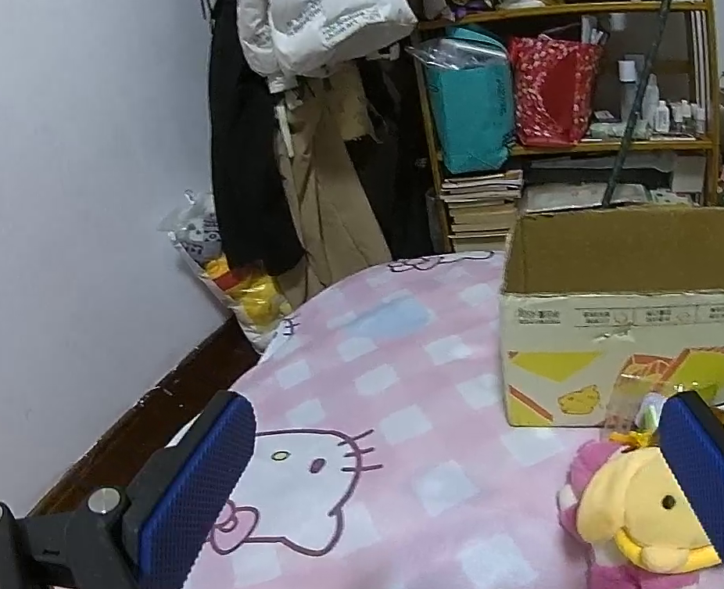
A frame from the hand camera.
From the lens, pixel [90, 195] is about 97.4 centimeters away.
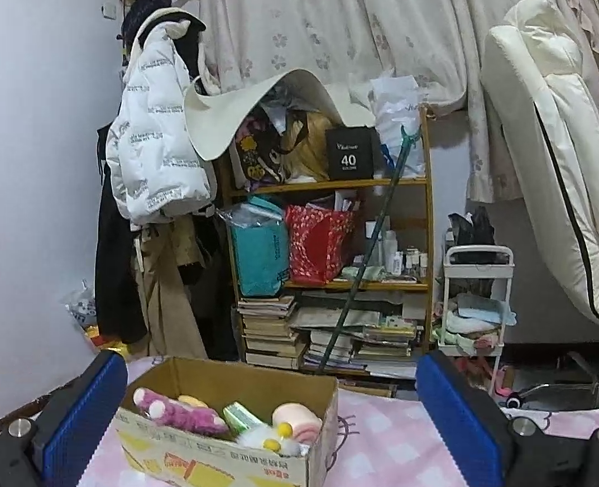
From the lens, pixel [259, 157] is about 113.2 centimeters away.
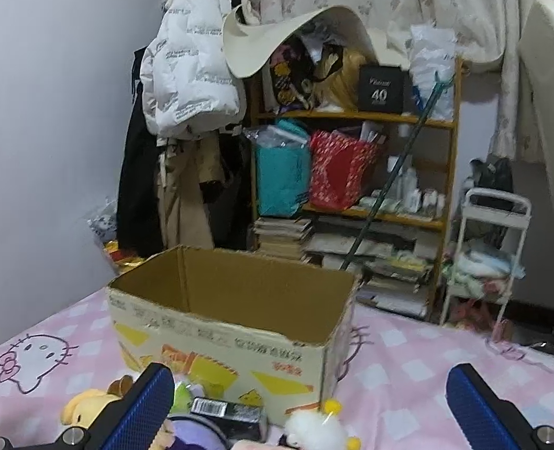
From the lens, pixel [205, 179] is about 120.5 centimeters away.
